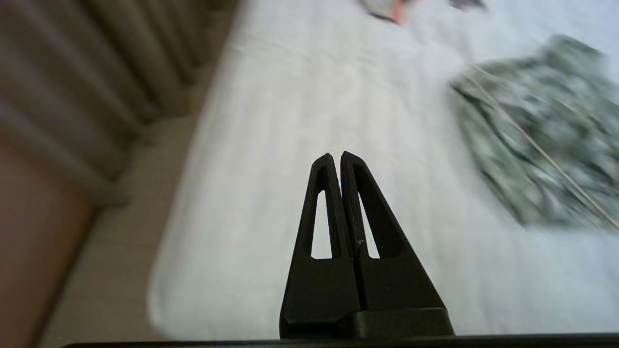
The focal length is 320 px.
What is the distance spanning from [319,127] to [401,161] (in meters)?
0.18

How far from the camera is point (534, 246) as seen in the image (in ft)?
1.68

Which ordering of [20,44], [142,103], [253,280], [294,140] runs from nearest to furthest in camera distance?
[253,280]
[294,140]
[20,44]
[142,103]

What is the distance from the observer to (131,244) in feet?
4.20

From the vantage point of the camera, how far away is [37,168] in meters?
1.12

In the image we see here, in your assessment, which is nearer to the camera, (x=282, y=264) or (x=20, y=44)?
(x=282, y=264)

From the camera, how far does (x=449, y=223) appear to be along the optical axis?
1.785ft

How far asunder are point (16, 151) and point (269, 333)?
111.8 cm

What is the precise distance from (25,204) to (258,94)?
99.6 centimetres

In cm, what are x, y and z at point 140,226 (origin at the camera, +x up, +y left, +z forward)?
(-19.6, 70.9, 132.0)

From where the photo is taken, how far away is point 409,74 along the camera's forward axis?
0.72m

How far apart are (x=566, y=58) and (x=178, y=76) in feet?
4.96

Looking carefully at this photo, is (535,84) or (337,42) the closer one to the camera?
(535,84)

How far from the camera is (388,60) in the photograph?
755mm

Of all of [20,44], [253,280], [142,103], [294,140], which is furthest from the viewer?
[142,103]

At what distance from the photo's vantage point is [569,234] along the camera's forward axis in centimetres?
51.3

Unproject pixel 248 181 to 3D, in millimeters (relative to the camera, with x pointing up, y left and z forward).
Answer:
(-2, 119, 623)

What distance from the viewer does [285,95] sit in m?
0.73

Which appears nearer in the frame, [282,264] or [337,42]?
[282,264]

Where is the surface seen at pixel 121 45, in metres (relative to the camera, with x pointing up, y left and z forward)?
(0.564, 0.784, 1.307)

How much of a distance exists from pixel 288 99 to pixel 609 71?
0.69 m

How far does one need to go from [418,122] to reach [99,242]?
1.33m

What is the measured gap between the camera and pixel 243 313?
0.51 m
